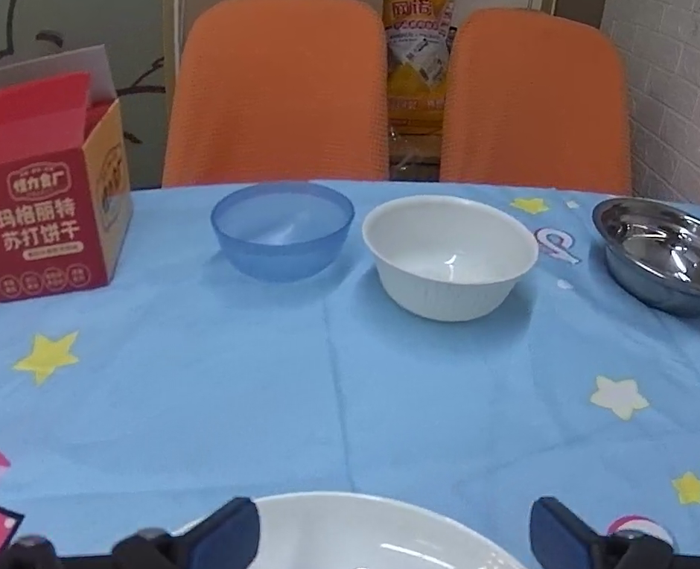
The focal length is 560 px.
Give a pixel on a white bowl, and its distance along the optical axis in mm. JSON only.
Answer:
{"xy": [448, 256], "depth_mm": 401}

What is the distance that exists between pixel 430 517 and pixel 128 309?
0.260m

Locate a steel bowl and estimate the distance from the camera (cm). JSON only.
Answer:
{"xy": [674, 252], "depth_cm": 41.2}

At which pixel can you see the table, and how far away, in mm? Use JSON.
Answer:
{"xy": [398, 383], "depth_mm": 306}

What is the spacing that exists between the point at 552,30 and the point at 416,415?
0.870 m

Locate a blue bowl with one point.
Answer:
(283, 240)

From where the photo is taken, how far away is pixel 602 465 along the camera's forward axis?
0.846 feet

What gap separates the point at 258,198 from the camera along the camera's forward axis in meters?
0.419

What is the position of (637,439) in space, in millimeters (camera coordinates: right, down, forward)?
(161, 84, 272)

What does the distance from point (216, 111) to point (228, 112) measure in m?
0.020

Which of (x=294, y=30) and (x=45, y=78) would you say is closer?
(x=45, y=78)

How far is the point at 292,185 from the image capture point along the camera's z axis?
1.396 feet

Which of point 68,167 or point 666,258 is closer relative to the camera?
point 68,167

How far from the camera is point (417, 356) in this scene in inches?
12.83

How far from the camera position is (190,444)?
265 millimetres

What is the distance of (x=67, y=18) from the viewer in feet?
3.938

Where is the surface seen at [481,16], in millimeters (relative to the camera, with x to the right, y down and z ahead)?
(211, -476, 871)

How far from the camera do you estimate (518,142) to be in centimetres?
93.2

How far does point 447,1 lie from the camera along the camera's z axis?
1213mm

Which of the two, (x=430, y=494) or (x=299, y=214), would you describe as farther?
(x=299, y=214)

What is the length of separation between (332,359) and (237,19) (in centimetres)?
72.9
